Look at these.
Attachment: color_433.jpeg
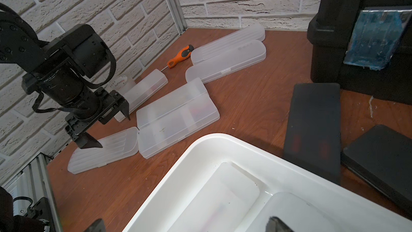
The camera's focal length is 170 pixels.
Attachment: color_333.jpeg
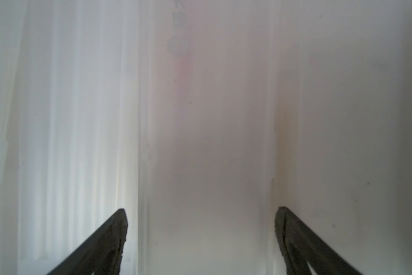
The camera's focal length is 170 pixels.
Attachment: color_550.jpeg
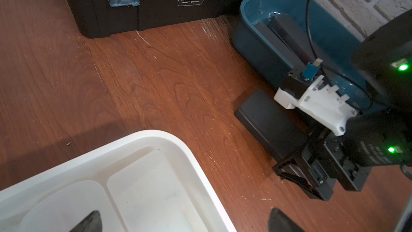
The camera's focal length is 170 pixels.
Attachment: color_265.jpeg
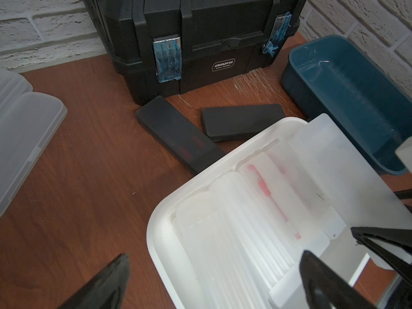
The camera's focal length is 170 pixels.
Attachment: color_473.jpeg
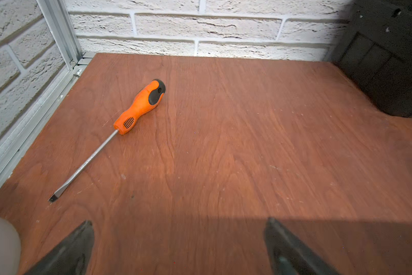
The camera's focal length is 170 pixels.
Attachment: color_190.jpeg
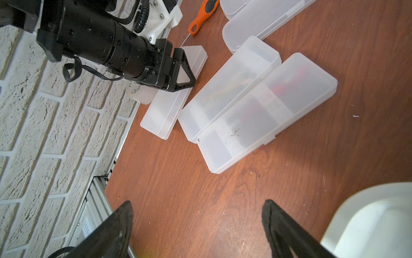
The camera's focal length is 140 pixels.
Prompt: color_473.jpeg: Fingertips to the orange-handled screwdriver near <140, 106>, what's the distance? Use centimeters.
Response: about 18.1cm

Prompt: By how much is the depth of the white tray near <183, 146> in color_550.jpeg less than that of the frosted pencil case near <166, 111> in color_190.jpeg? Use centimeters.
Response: 12.1cm

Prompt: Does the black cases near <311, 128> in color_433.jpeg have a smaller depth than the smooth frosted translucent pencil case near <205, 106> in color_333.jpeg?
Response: nope

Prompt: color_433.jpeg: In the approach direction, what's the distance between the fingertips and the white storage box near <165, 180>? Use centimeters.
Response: about 13.6cm

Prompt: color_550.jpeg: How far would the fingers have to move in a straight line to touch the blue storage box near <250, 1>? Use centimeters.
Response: about 39.4cm

